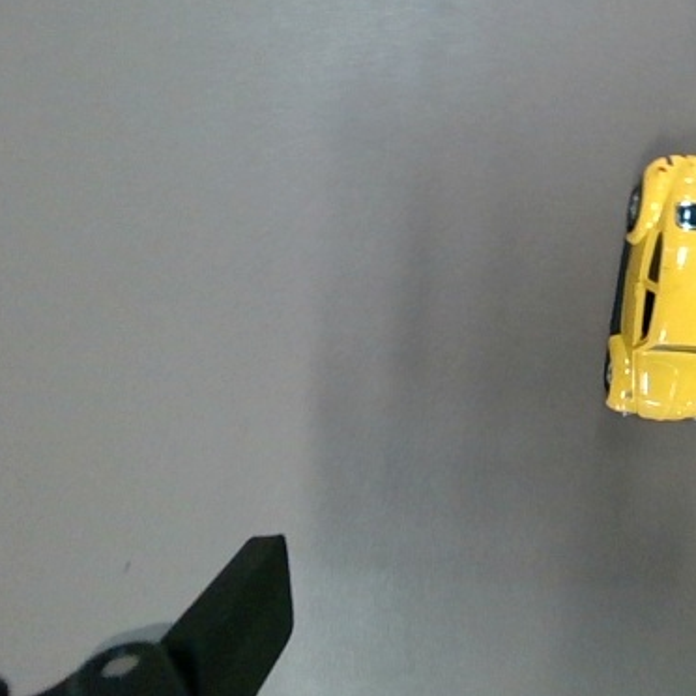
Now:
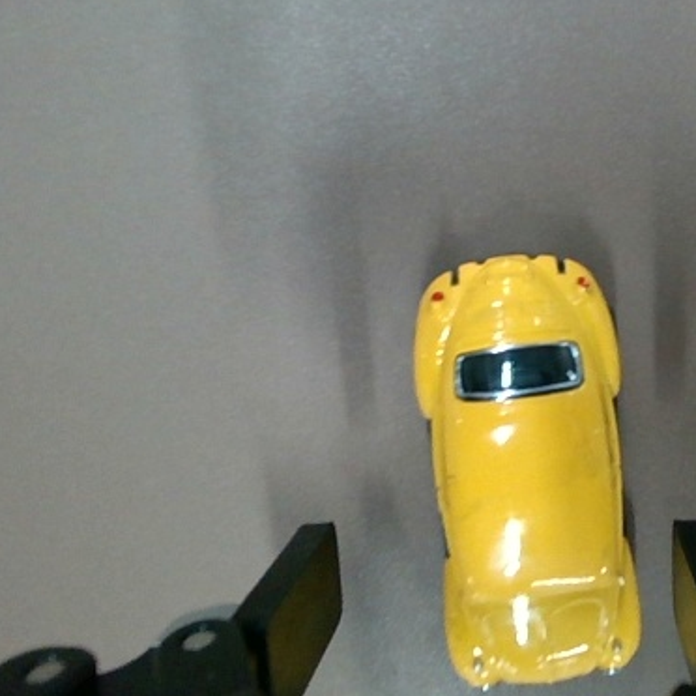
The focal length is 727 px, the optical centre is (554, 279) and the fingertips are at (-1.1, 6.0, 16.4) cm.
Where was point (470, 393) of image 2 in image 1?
[683, 224]
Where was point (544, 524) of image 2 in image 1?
out of view
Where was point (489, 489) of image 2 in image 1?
[685, 279]
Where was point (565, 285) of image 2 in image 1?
out of view
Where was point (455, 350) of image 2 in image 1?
[675, 199]
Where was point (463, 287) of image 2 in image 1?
[675, 167]
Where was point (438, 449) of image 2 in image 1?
[648, 251]
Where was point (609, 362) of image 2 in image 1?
out of view
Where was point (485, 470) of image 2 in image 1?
[686, 268]
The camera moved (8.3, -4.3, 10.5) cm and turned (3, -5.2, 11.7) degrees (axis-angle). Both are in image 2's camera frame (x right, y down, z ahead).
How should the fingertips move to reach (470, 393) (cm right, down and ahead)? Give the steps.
In image 1: (683, 224)
Lens distortion: small
Without the rotation = (683, 224) rotated by (-3, 5.2, -11.7) degrees = (741, 229)
Parallax in x = 741 - 470 = 271 px
Pixels from centre = 741 - 554 = 187 px
Depth = (focal length * move right - pixels from centre * move ahead) / parallax = (727 * 8.3 - 187 * 10.5) / 271 = (6034.1 - 1963.5) / 271 = 4070.6 / 271 = 15.0 cm
Right of the camera = (x - centre x) * depth / focal length = (470 - 554) * 15.0 / 727 = -1.7 cm
Down from the camera = (y - centre y) * depth / focal length = (393 - 279) * 15.0 / 727 = 2.4 cm
Offset = (right, down, depth) - fingertips = (-1.7, 2.4, 15.0) - (-1.1, 6.0, 16.4) = (-0.6, -3.6, -1.4) cm
If I closed now, would that point be between the fingertips? no
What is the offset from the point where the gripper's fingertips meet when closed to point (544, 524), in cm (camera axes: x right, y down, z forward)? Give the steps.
In image 1: out of view, so can't triangulate
Depth: about 15.1 cm
Right of the camera = (x - centre x) * depth / focal length = (544 - 554) * 15.1 / 727 = -0.2 cm
Down from the camera = (y - centre y) * depth / focal length = (524 - 279) * 15.1 / 727 = 5.1 cm
Offset = (right, down, depth) - fingertips = (-0.2, 5.1, 15.1) - (-1.1, 6.0, 16.4) = (0.9, -0.9, -1.3) cm
If I closed now, would that point be between the fingertips? maybe
